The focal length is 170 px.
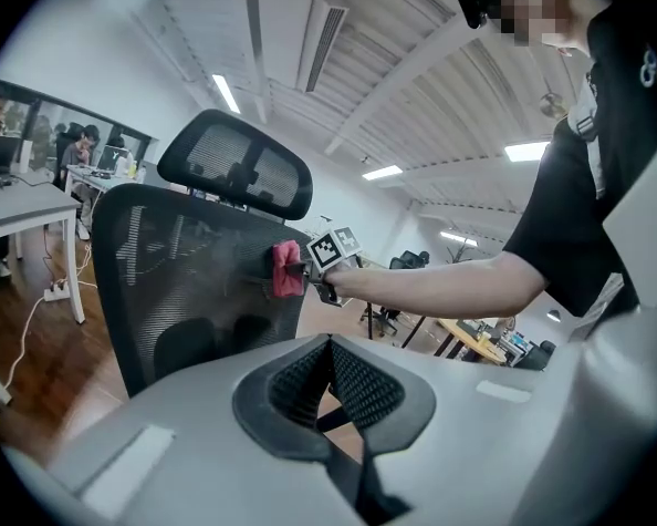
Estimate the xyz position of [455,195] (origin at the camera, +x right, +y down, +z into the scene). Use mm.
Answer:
(2610, -1371, 2840)

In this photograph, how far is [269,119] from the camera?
2.927 metres

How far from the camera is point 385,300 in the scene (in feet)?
0.949

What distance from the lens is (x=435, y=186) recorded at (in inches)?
118.11

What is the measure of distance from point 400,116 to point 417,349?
3259mm

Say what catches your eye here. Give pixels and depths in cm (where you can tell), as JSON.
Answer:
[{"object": "mesh backrest", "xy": [180, 287]}, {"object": "cloth", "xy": [284, 285], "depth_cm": 38.9}]

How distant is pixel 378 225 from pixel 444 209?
1.655 metres

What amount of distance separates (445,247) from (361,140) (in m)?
3.835

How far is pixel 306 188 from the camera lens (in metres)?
0.368

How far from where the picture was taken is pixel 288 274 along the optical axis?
1.294 ft

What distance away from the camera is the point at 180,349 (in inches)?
8.74

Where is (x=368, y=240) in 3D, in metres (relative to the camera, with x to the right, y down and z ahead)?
(1.018, -0.557, 4.146)

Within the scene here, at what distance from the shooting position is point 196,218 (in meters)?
0.240

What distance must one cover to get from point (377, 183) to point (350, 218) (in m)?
1.121

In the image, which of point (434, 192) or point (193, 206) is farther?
point (434, 192)

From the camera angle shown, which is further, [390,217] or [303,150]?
[390,217]

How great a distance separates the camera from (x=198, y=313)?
25.1cm
